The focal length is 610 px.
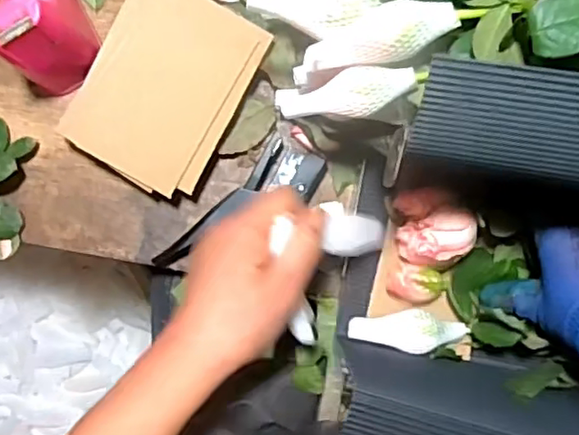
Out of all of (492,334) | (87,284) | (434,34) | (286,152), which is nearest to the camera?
(434,34)

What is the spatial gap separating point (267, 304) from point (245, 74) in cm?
18.9

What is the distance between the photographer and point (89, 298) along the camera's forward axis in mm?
959

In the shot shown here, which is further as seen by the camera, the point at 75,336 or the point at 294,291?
the point at 75,336

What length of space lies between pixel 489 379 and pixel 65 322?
71.6 centimetres

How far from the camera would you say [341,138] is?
49.0 cm

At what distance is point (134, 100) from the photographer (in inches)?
18.04

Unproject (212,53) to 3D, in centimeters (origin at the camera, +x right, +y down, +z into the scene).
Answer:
(-5.8, -12.4, 45.5)

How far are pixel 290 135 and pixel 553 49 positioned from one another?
221 mm

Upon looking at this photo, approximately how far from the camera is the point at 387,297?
0.475 metres

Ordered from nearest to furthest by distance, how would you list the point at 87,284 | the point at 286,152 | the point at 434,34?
the point at 434,34 → the point at 286,152 → the point at 87,284

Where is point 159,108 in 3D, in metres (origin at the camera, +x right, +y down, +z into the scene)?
(-0.100, -0.083, 0.459)

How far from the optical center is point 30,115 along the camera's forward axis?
497mm

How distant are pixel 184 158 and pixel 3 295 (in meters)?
0.653

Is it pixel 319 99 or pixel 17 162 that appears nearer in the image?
pixel 319 99

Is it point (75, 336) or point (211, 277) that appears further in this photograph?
point (75, 336)

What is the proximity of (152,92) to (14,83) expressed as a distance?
0.444 ft

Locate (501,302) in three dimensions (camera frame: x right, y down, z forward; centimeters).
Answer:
(15.0, 5.9, 45.3)

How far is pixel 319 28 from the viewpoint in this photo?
1.204 ft

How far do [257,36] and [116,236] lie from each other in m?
0.200

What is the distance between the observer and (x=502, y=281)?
1.519ft

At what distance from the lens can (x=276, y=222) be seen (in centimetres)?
38.2

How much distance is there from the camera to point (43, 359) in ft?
3.172
